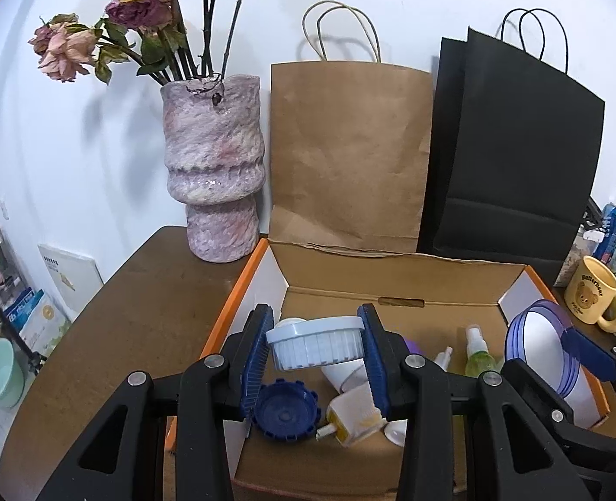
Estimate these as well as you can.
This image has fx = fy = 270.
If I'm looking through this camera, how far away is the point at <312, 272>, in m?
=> Roughly 0.294 m from the viewpoint.
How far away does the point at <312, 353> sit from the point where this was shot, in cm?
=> The point at <312, 353> sits about 8.9 cm away.
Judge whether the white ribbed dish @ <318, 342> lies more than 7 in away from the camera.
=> no
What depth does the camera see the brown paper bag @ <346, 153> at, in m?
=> 0.298 m from the camera.
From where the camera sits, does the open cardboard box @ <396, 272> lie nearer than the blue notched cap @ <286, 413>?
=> no
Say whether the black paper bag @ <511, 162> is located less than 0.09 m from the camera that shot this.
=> no
